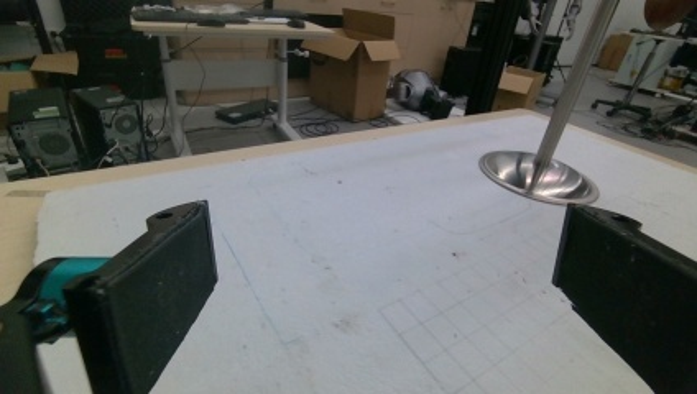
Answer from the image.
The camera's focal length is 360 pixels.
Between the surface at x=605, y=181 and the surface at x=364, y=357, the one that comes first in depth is the surface at x=364, y=357.
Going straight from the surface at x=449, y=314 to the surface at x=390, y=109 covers 100.7 in.
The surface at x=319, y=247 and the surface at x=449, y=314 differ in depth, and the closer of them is the surface at x=449, y=314.
